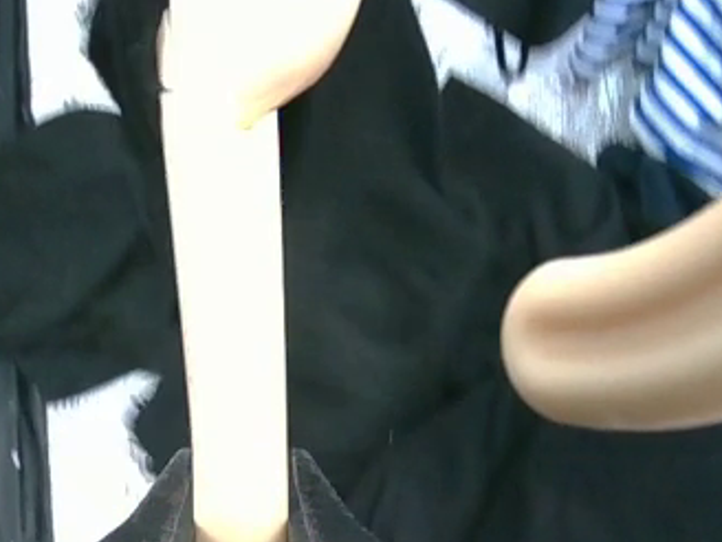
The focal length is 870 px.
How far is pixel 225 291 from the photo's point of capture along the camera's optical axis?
10.2 cm

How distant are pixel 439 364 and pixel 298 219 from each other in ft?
0.29

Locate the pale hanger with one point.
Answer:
[223,153]

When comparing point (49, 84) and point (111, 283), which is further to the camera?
point (49, 84)

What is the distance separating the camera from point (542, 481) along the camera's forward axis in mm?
281

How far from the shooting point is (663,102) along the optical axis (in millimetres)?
389

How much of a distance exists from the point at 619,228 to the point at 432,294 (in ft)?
0.27

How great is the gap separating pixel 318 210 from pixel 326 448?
3.93 inches

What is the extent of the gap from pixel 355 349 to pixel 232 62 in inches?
10.51

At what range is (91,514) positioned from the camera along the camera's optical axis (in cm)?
38.1

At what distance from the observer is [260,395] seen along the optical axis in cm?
10.4

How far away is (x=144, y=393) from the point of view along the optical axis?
0.40 metres

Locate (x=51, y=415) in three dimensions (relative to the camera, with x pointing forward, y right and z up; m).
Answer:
(0.403, -0.150, -0.070)

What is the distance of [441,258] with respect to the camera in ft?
1.28

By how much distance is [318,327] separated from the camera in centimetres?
35.9

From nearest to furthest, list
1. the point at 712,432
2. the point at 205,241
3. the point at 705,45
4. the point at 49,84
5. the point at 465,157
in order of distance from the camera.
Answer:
1. the point at 205,241
2. the point at 712,432
3. the point at 705,45
4. the point at 465,157
5. the point at 49,84

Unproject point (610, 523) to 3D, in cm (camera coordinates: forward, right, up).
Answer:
(26.1, 7.4, -7.5)

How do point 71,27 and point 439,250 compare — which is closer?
point 439,250
